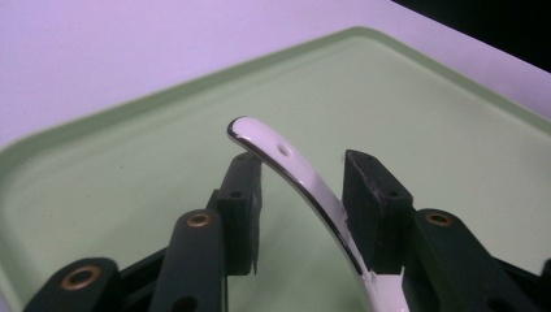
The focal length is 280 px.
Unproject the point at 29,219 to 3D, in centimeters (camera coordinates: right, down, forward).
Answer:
(-10.4, 2.6, 11.8)

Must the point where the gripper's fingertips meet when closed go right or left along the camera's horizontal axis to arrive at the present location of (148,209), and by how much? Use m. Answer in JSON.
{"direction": "left", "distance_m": 0.070}

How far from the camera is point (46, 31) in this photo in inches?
8.25

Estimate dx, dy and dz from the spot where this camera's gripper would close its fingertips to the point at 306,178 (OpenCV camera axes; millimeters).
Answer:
(0, -1, -28)

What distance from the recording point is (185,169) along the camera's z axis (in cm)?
15.3

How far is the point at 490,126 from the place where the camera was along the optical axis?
0.27 metres

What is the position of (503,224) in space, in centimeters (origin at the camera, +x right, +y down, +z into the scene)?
(14.9, 4.4, 18.3)

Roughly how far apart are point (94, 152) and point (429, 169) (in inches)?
8.42

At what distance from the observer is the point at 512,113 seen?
0.29 meters

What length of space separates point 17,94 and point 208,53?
0.432 feet

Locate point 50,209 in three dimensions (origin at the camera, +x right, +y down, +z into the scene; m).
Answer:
(-0.099, 0.024, 0.123)

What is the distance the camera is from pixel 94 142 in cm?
15.1

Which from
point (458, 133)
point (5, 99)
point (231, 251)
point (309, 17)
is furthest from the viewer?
point (309, 17)

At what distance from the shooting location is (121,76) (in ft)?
0.65

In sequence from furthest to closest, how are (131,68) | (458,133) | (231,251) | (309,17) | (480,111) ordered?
(309,17) > (480,111) > (458,133) > (131,68) > (231,251)

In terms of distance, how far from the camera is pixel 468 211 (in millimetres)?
183

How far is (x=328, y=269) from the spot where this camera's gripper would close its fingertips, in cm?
5.3

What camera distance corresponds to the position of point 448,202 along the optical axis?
185 millimetres

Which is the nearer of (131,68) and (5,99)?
(5,99)

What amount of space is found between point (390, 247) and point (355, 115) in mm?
166

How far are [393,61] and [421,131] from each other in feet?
0.39

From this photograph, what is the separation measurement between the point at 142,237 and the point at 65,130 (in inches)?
2.83

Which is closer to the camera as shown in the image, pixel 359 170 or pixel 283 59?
pixel 359 170

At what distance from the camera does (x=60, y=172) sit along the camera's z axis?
0.14 m

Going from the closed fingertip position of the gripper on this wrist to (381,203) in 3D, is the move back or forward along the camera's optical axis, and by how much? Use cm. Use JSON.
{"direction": "back", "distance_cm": 4.2}

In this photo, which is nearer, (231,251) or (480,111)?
(231,251)

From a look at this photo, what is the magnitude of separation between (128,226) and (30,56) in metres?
0.15
